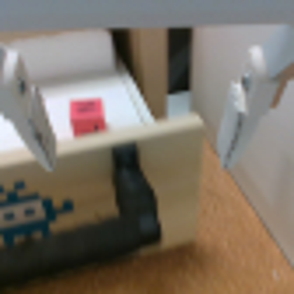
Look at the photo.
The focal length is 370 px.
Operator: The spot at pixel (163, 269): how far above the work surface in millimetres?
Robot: around 0 millimeters
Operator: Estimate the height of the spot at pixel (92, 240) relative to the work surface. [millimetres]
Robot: around 167 millimeters
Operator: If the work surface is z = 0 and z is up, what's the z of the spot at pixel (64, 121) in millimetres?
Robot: around 119 millimeters
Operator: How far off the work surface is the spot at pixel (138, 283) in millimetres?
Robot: around 0 millimeters
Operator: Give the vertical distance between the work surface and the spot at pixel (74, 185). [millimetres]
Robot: around 151 millimeters
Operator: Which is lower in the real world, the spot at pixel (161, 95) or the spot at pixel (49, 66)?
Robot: the spot at pixel (161, 95)
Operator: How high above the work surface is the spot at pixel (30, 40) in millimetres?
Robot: around 171 millimeters
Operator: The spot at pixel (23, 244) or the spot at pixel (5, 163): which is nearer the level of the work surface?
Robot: the spot at pixel (23, 244)
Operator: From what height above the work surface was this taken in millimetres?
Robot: around 400 millimeters
